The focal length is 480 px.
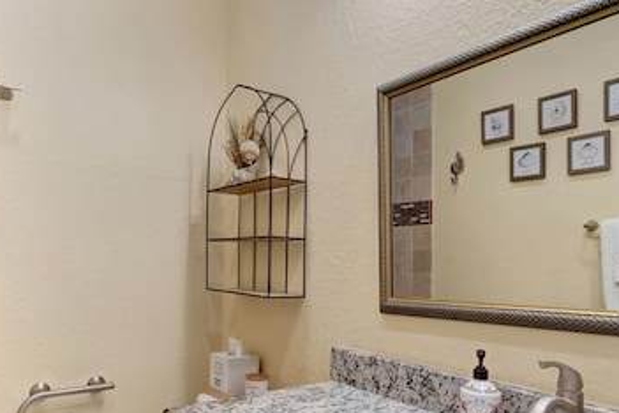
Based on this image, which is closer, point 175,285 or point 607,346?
point 607,346

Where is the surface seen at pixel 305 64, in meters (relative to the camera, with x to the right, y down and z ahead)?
(-0.02, -0.46, 1.68)

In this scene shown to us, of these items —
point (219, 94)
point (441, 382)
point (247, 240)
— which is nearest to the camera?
point (441, 382)

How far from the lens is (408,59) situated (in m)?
1.35

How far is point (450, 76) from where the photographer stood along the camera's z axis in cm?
125

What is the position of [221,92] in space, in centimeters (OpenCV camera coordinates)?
(-37, -46, 207)

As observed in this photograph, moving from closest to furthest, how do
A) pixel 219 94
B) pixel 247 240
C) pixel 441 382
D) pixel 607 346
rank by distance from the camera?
pixel 607 346 → pixel 441 382 → pixel 247 240 → pixel 219 94

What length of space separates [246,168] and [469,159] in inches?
31.9

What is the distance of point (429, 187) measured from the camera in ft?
4.16

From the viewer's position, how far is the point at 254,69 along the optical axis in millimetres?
1930

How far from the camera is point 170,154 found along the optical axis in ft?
6.23

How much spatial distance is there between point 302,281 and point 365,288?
0.28 meters

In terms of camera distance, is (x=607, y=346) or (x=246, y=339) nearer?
(x=607, y=346)

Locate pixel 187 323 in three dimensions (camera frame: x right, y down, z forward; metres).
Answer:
(-0.49, 0.48, 1.89)

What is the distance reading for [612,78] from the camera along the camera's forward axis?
97cm

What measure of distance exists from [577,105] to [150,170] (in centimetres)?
141

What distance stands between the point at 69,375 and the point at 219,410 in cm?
80

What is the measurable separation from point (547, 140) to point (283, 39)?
1052mm

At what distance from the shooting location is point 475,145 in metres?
1.19

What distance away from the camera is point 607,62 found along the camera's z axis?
977 millimetres

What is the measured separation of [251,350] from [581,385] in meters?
1.21

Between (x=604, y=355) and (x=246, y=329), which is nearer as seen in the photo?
(x=604, y=355)

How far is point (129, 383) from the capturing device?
172 centimetres
